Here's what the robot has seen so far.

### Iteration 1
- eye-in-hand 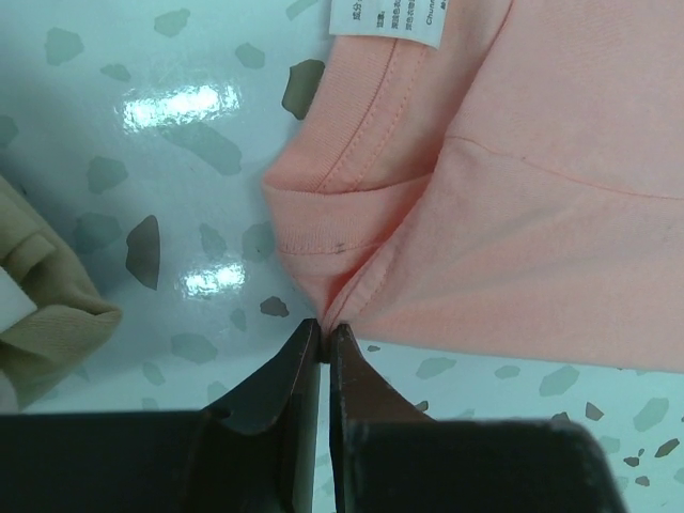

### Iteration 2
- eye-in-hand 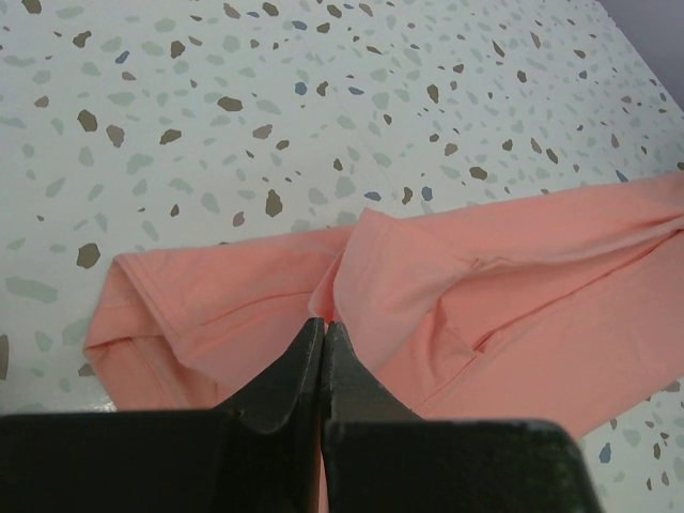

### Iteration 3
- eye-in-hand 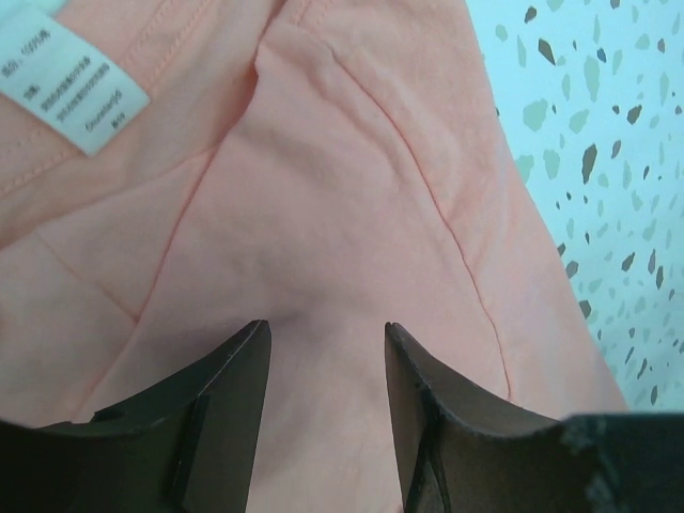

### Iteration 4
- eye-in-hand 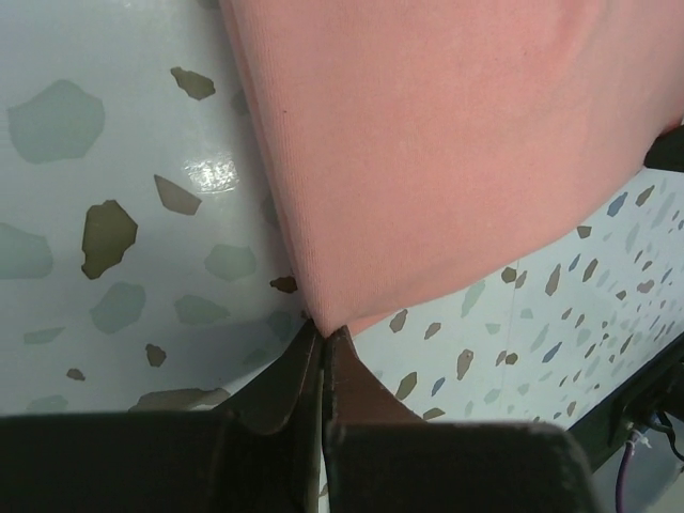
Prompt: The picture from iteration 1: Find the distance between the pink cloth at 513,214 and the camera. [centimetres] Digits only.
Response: 15.4

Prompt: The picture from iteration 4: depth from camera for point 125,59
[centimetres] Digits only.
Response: 9.0

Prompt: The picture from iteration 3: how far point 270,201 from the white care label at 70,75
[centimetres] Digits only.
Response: 7.0

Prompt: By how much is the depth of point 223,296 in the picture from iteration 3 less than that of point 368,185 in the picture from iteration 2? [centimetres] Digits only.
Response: 23.3

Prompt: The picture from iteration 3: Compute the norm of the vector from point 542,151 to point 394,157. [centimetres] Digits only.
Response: 11.1

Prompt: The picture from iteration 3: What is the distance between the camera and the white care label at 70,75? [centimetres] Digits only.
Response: 12.0

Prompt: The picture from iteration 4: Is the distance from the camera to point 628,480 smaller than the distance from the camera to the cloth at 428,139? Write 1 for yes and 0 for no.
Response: 0

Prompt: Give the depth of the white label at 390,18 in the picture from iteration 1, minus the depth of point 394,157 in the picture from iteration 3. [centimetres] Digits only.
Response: -4.8

